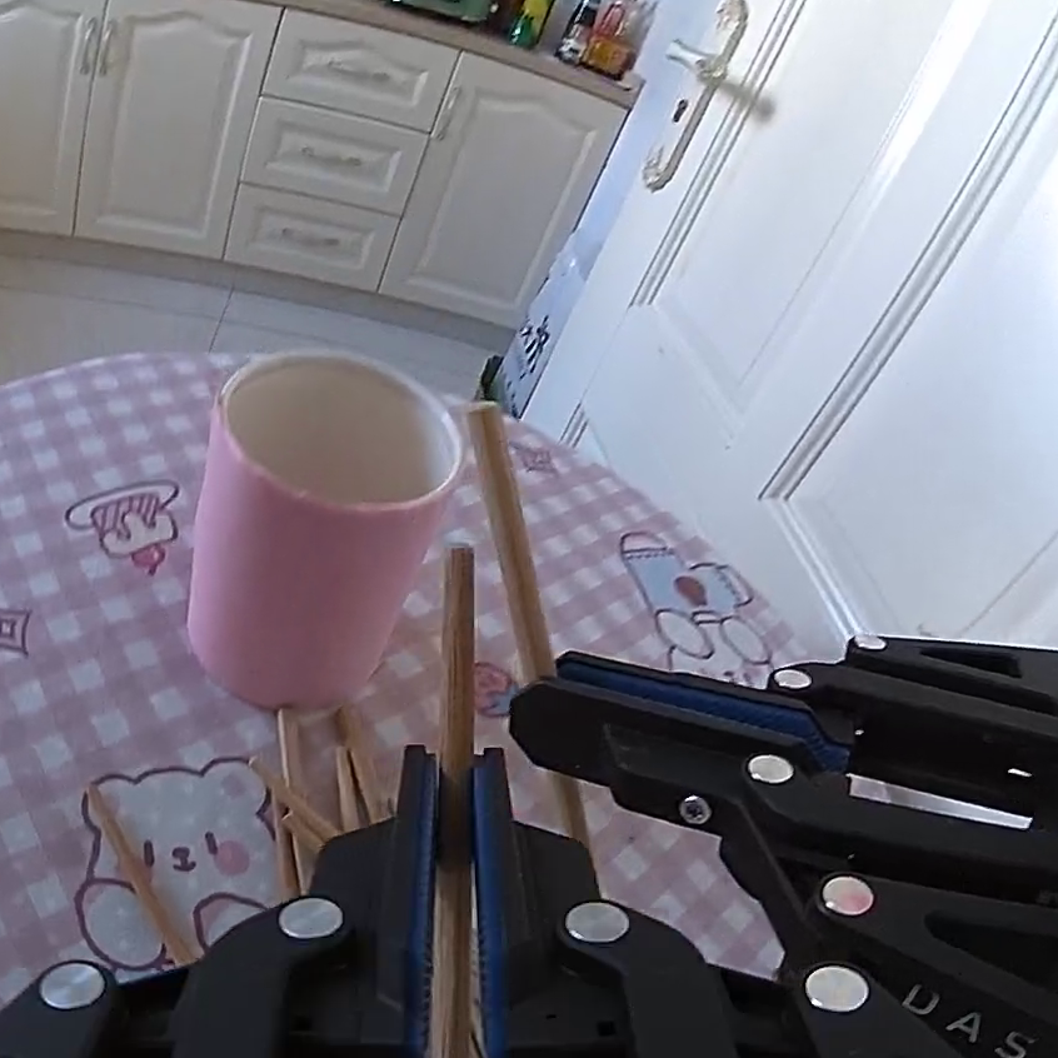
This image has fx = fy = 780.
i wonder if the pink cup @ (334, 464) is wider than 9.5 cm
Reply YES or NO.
NO.
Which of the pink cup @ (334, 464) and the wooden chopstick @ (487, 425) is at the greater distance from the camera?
The pink cup.
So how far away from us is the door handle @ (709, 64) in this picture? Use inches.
24.4 in.
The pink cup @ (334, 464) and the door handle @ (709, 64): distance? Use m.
0.658 m.
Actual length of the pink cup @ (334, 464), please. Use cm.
13.0 cm.
